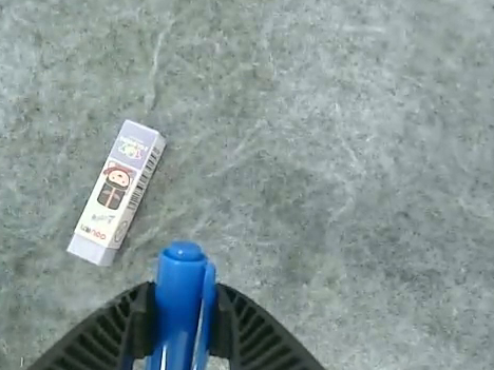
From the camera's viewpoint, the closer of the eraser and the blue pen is the blue pen.
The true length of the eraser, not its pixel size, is 6.0 centimeters.
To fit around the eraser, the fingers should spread 2.0 centimeters.
